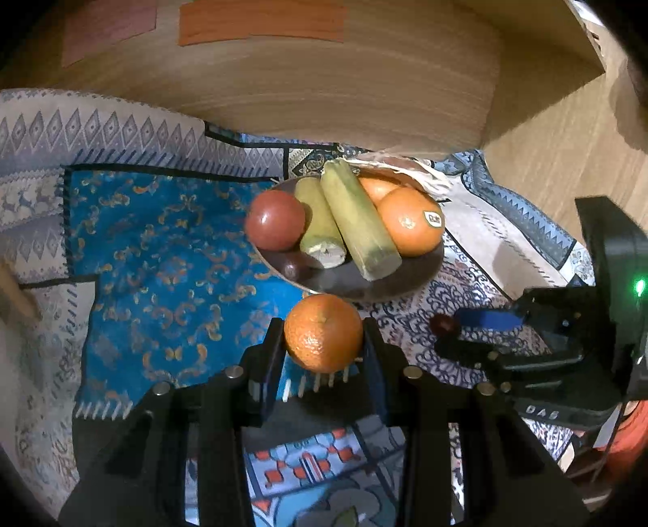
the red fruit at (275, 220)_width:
4.4 cm
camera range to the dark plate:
20.3 cm
